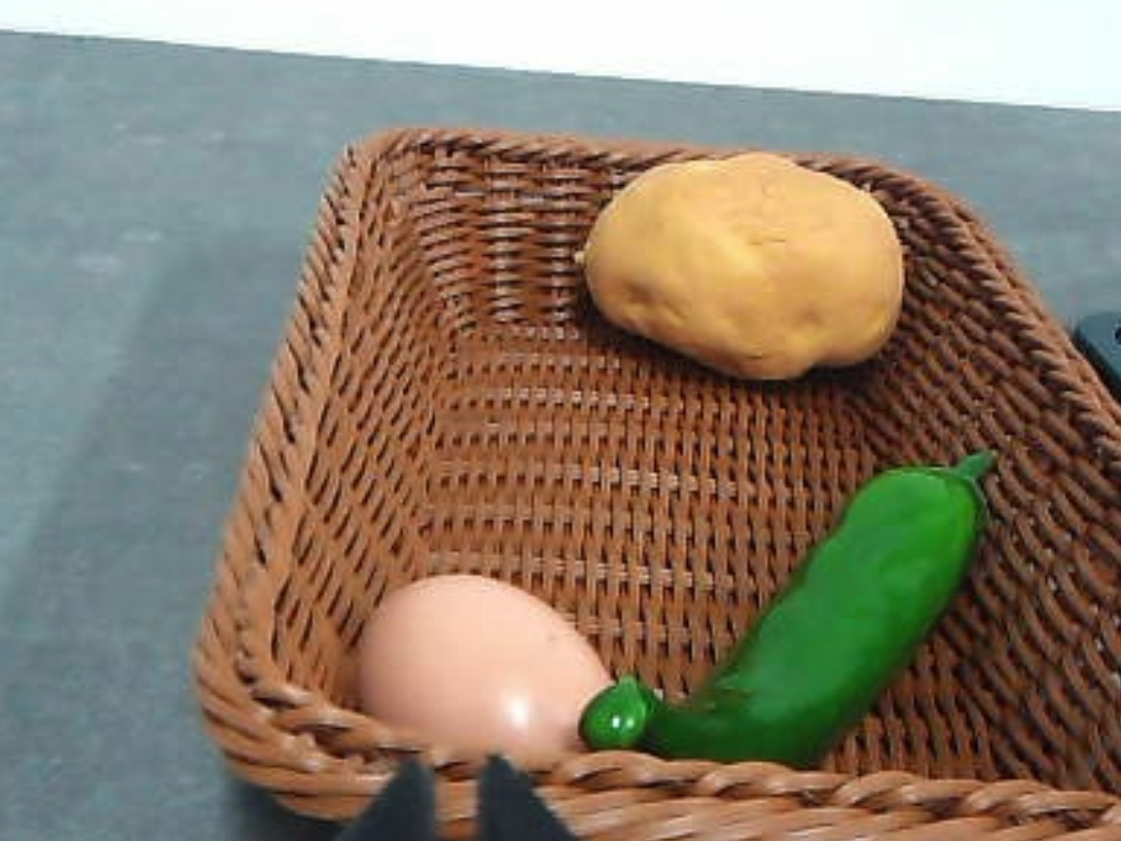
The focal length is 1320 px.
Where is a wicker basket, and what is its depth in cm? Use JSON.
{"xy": [1113, 734], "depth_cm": 26.0}
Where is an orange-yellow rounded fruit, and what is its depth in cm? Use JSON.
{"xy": [748, 261], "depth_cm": 37.1}
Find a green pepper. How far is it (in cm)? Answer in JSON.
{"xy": [874, 588], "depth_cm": 28.2}
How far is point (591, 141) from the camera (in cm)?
43.2
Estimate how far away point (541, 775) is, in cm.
20.2
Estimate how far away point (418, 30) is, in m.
0.708
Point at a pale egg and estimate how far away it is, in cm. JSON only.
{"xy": [471, 667], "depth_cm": 24.0}
